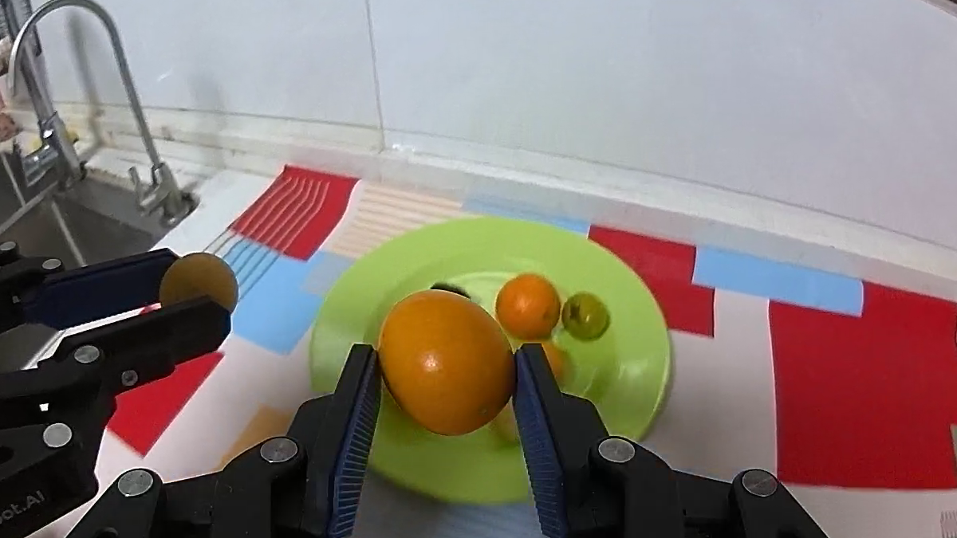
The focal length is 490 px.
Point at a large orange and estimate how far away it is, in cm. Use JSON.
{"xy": [445, 355], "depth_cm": 10.4}
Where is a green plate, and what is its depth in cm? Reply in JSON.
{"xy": [622, 369], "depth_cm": 26.5}
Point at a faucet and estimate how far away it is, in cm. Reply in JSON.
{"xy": [161, 193], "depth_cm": 43.8}
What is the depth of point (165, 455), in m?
0.238
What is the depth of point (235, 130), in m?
0.484
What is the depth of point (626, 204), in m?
0.351
